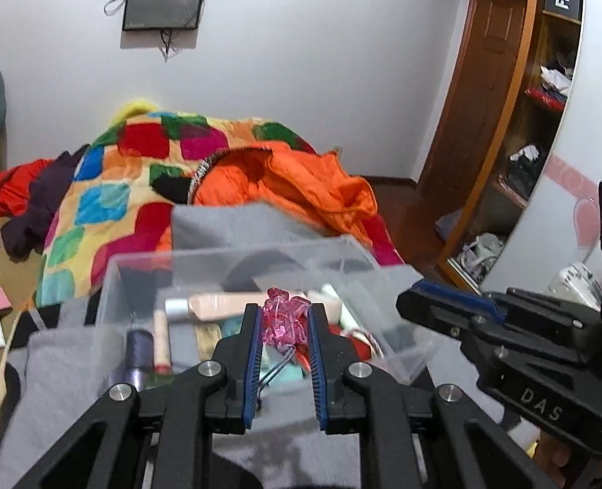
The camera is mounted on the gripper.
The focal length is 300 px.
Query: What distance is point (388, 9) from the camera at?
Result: 143.4 cm
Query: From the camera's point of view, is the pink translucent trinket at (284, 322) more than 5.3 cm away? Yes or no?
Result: yes
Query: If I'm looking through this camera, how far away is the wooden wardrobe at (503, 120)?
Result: 102.2 cm
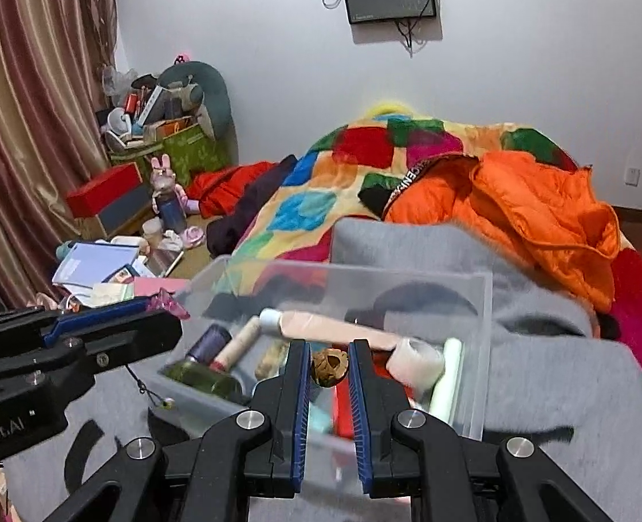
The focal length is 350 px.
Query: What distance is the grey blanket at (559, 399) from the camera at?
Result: 20.6 cm
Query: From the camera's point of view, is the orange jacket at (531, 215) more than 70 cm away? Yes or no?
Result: no
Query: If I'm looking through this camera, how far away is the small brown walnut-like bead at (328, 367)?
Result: 12.0 cm
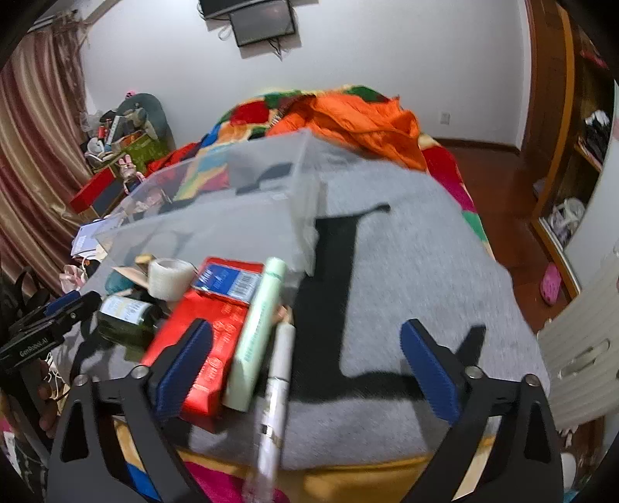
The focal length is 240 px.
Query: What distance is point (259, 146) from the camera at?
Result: 27.8 cm
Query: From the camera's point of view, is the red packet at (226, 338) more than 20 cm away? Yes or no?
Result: no
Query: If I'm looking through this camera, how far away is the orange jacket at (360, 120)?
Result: 43.1 cm
